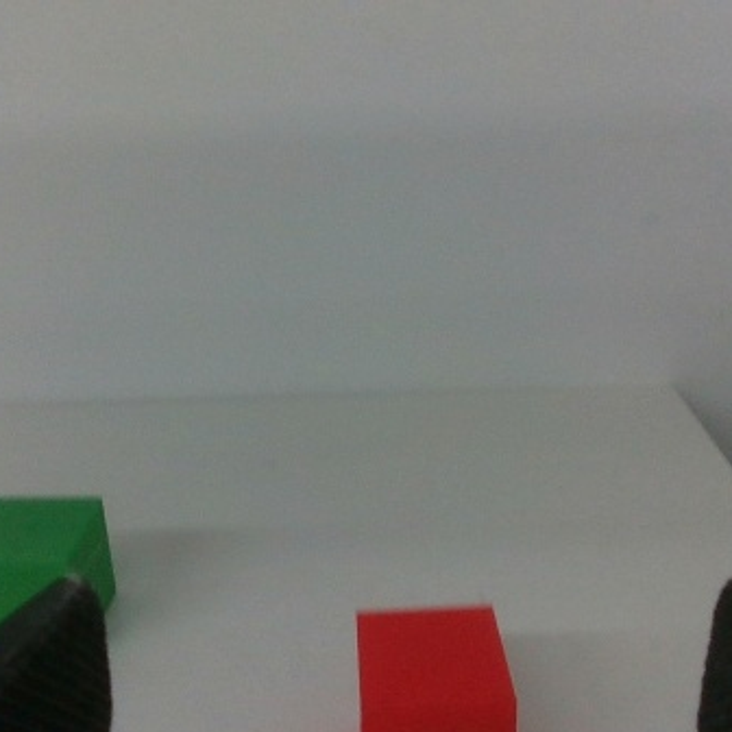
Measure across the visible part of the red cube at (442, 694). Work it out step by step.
Physical size ≈ 4.9 cm
Opposite edges: (361, 697), (516, 693)
Size in pixels = sqrt((516 - 361)^2 + (697 - 693)^2) = 155 px
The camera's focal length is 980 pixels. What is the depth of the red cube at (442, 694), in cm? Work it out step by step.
Depth = focal length * physical size / size in pixels = 980 * 4.9 / 155 = 31.0 cm
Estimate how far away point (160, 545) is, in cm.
48.5
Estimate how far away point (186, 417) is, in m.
0.607
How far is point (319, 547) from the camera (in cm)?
48.4
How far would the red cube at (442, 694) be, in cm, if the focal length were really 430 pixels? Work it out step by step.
Depth = focal length * physical size / size in pixels = 430 * 4.9 / 155 = 13.6 cm
